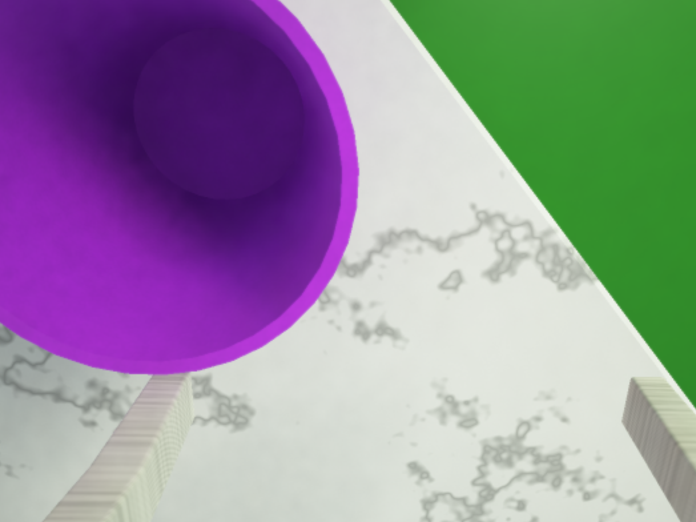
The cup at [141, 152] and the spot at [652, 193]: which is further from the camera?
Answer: The spot at [652, 193].
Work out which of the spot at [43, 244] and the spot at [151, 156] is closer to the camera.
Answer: The spot at [43, 244].
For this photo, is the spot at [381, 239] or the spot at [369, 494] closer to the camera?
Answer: The spot at [381, 239].
